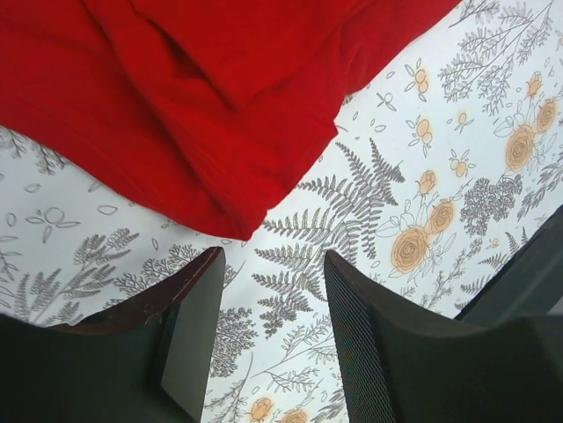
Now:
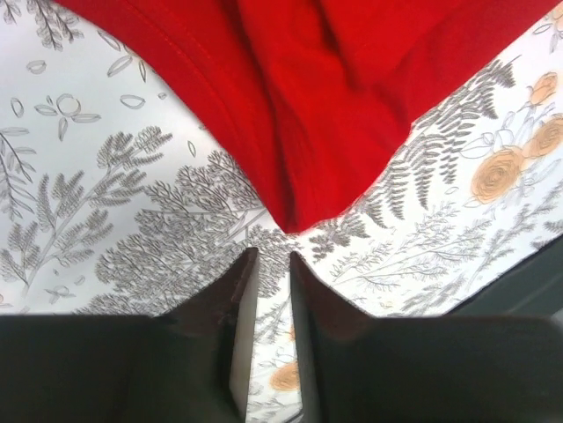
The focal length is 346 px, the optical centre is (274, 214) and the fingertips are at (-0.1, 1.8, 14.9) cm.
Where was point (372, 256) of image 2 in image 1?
[318, 328]
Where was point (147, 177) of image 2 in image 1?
[116, 270]
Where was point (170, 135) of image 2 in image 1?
[137, 234]
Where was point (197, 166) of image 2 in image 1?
[159, 259]
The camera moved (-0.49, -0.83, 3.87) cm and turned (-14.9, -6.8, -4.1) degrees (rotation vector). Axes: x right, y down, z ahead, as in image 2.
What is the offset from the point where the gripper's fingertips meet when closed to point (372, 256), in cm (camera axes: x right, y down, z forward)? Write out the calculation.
Same point in image 1: (318, 328)
Lens distortion: small
With the camera's turn undone = (318, 328) rotated by (14.9, 6.8, 4.1) degrees = (352, 240)
Disparity in x = 352 - 372 = -20 px
Pixels from centre = 352 - 274 = 78 px
Depth = (focal length * move right - pixels from centre * move ahead) / disparity = (346 * (-0.49) - 78 * 3.87) / (-20) = (-169.54 - 301.86) / (-20) = -471.4 / (-20) = 23.6 cm
Right of the camera = (x - centre x) * depth / focal length = (372 - 274) * 23.6 / 346 = 6.7 cm
Down from the camera = (y - centre y) * depth / focal length = (256 - 214) * 23.6 / 346 = 2.9 cm
Offset = (right, down, depth) - fingertips = (6.7, 2.9, 23.6) - (-0.1, 1.8, 14.9) = (6.8, 1.1, 8.7) cm
If I closed now, would that point be between the fingertips? no
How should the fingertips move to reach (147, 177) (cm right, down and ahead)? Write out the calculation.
Same point in image 1: (116, 270)
Lens distortion: small
With the camera's turn undone = (116, 270) rotated by (14.9, 6.8, 4.1) degrees = (164, 169)
Disparity in x = 164 - 147 = 17 px
Pixels from centre = 164 - 274 = -110 px
Depth = (focal length * move right - pixels from centre * move ahead) / disparity = (346 * (-0.49) - (-110) * 3.87) / 17 = (-169.54 - (-425.7)) / 17 = 256.16 / 17 = 15.1 cm
Right of the camera = (x - centre x) * depth / focal length = (147 - 274) * 15.1 / 346 = -5.5 cm
Down from the camera = (y - centre y) * depth / focal length = (177 - 214) * 15.1 / 346 = -1.6 cm
Offset = (right, down, depth) - fingertips = (-5.5, -1.6, 15.1) - (-0.1, 1.8, 14.9) = (-5.4, -3.4, 0.2) cm
If I closed now, would that point be between the fingertips? no
